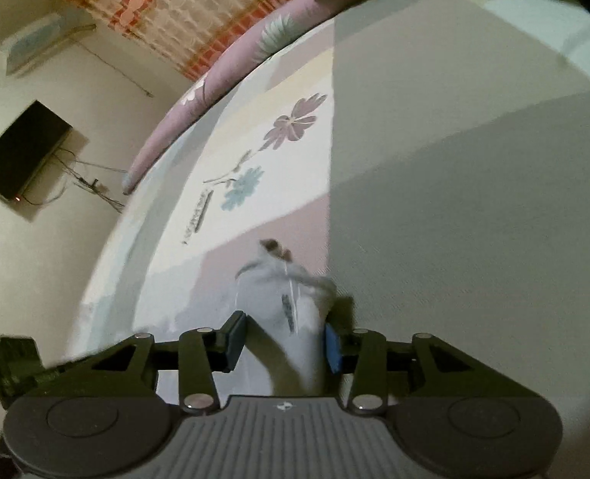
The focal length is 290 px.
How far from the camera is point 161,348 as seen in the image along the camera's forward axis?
85mm

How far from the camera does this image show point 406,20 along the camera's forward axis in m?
0.303

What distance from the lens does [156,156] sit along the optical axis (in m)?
1.104

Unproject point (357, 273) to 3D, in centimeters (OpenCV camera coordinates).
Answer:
(3.6, 2.0, 16.4)

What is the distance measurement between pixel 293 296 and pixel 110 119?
2480 mm

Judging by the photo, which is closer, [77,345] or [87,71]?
[77,345]

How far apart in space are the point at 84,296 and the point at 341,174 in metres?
1.154

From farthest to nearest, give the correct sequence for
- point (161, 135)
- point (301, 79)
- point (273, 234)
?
point (161, 135) → point (301, 79) → point (273, 234)

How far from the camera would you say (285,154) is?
12.33 inches

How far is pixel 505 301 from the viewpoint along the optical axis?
0.316 feet

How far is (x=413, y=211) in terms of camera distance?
15.8 cm

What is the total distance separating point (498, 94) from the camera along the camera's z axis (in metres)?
0.149

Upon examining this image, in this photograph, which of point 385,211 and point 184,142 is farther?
point 184,142

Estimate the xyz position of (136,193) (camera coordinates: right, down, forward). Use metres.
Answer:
(-0.660, -0.199, 1.052)

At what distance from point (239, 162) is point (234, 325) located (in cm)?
32.2

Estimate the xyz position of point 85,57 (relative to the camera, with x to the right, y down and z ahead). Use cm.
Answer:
(-188.7, -171.0, 166.7)

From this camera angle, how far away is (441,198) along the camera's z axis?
149 mm

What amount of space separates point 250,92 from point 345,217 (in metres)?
0.544

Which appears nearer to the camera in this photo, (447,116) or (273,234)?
(447,116)

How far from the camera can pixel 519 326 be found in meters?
0.086

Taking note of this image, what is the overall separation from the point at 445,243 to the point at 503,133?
8.7 centimetres

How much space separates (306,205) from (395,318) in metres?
0.130

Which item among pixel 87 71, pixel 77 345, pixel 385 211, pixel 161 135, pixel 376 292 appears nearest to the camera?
pixel 376 292
